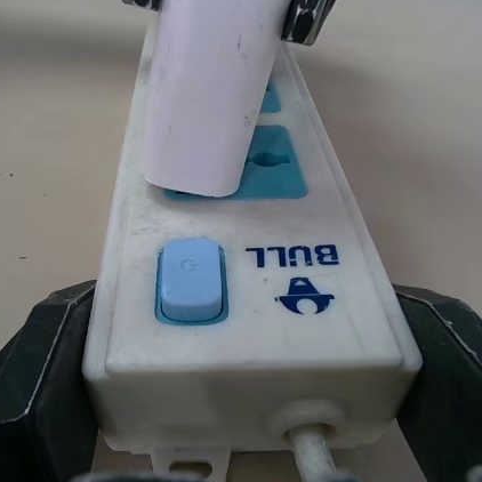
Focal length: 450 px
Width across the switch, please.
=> 0.5 inches.
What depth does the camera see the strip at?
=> 3.2 inches.
